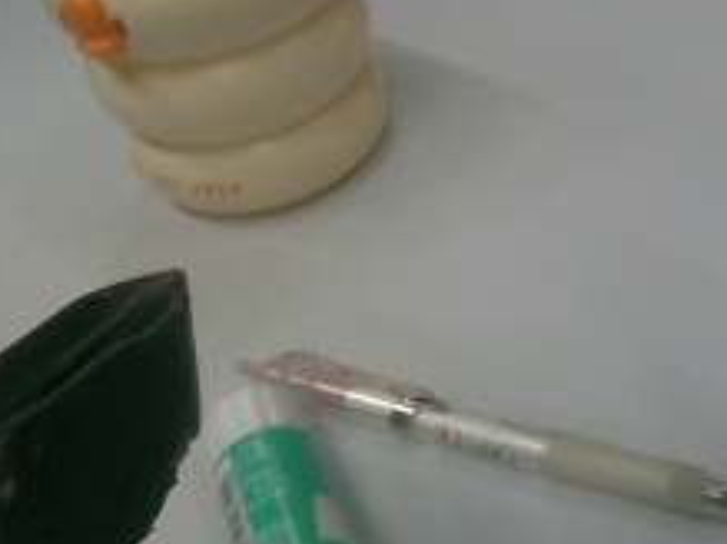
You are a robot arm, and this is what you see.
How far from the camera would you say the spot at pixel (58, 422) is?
roughly 6.7 centimeters
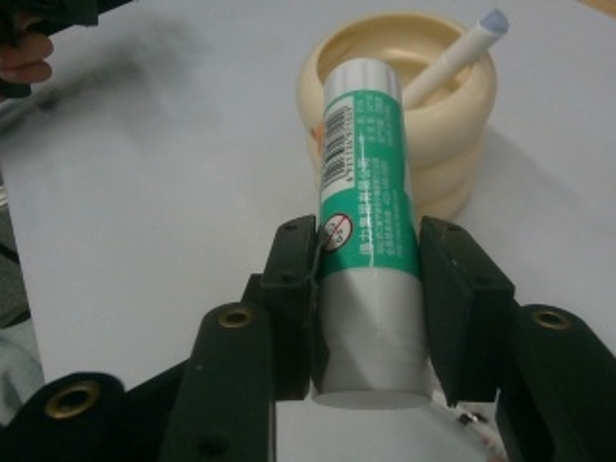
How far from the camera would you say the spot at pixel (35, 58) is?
roughly 33.6 centimeters
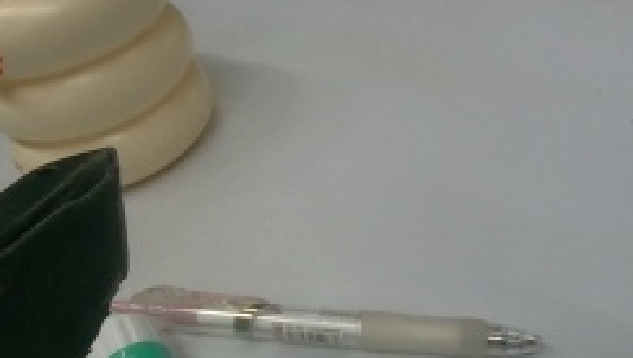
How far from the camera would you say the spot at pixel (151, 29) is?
roughly 24.5 centimeters
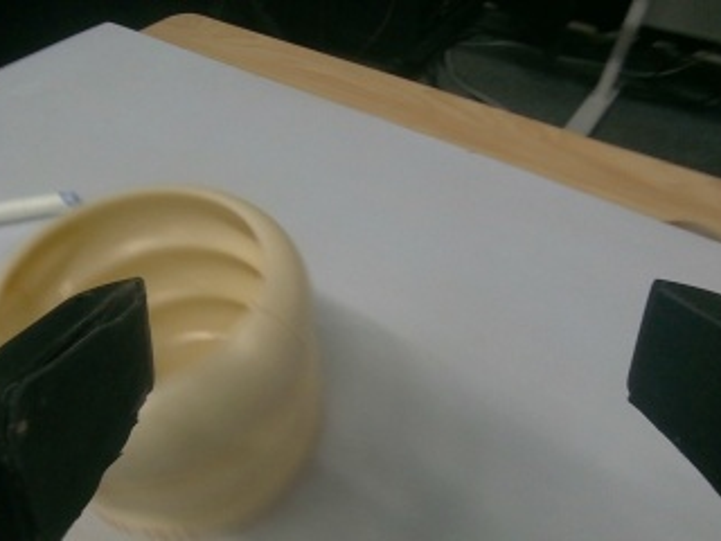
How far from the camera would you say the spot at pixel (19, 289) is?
roughly 14.3 centimeters
